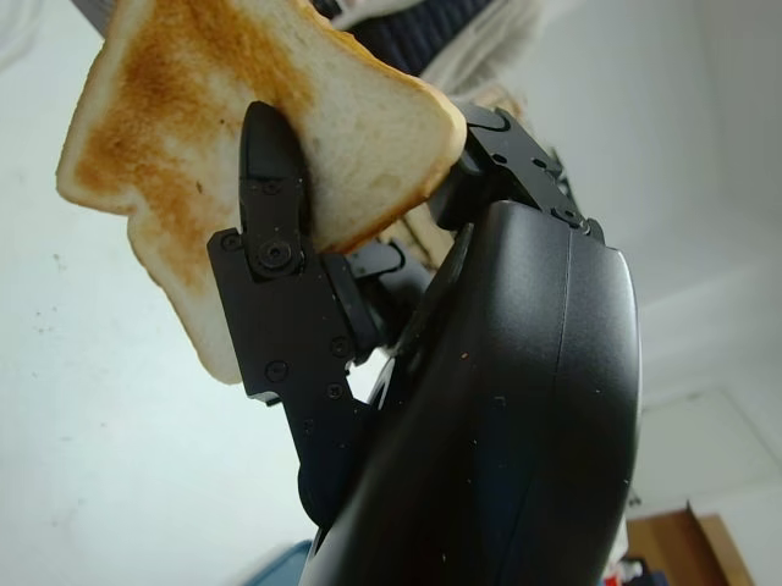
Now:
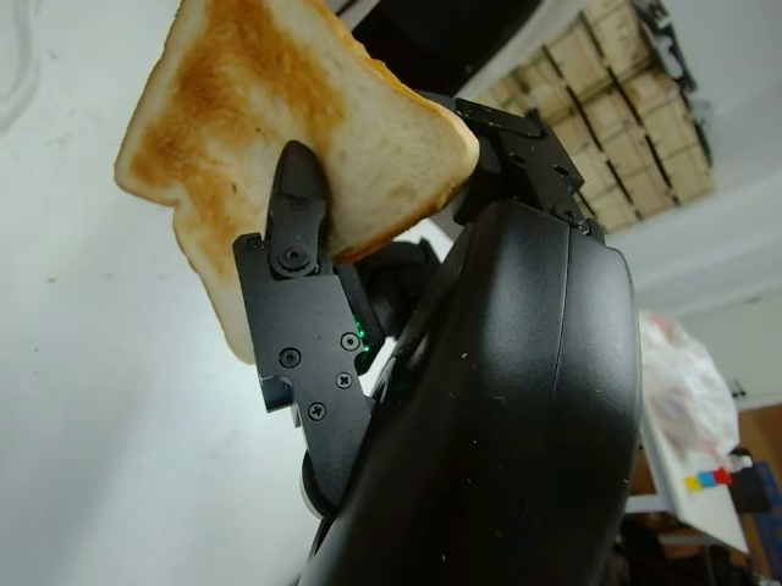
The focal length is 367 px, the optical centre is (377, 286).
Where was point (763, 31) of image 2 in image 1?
[637, 188]
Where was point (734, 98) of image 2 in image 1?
[615, 238]
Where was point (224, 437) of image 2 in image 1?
[65, 503]
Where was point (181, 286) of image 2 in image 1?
[58, 341]
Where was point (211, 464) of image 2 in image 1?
[45, 530]
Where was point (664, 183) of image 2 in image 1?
hidden
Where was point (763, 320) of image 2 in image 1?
[650, 431]
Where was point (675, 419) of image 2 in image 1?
hidden
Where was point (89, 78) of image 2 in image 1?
[22, 142]
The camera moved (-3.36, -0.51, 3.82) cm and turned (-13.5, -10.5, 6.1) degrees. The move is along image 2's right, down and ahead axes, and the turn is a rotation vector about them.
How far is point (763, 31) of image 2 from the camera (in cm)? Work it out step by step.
In image 1: (637, 188)
Lens distortion: too large to triangulate
Depth by eye ≈ 202.1 cm
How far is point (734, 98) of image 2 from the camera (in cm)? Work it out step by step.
In image 1: (615, 238)
Lens distortion: too large to triangulate
Depth by eye ≈ 227.8 cm
